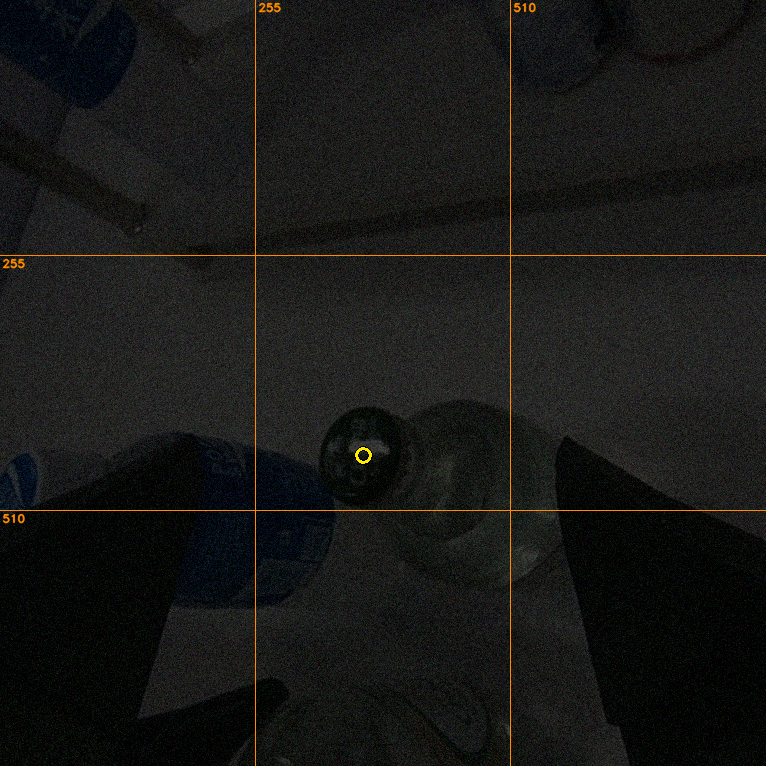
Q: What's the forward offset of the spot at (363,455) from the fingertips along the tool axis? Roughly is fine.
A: 1cm
